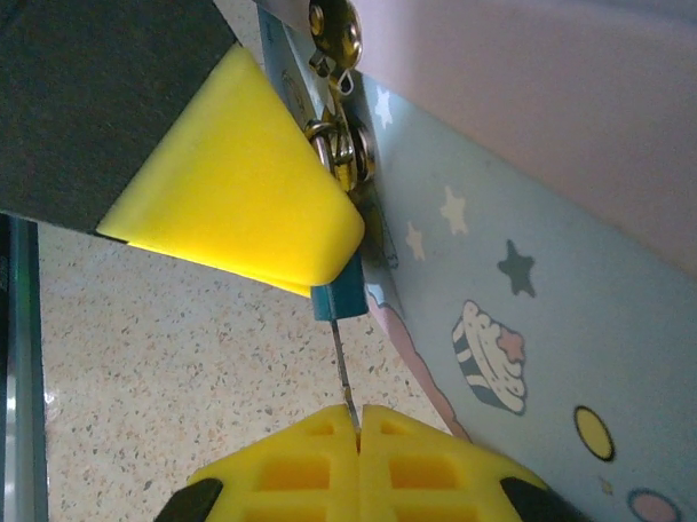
larger camera distance point x=349, y=348 or point x=139, y=47	point x=349, y=348
camera-to-point x=132, y=515 distance	8.2 in
measured depth of point x=381, y=72	2.6 in
dist point x=144, y=190 to point x=139, y=47	0.8 in
point x=144, y=190 camera depth	2.5 in
range to point x=107, y=305	11.8 in
